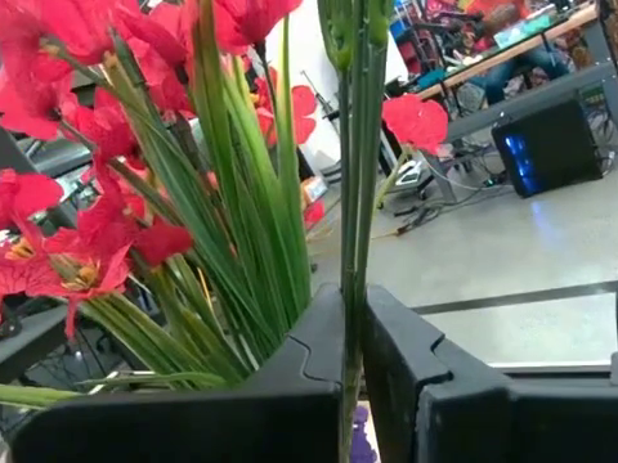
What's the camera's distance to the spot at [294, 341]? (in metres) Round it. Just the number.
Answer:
0.07
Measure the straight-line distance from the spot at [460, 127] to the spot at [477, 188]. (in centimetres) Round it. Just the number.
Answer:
54
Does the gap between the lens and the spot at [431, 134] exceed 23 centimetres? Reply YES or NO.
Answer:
NO
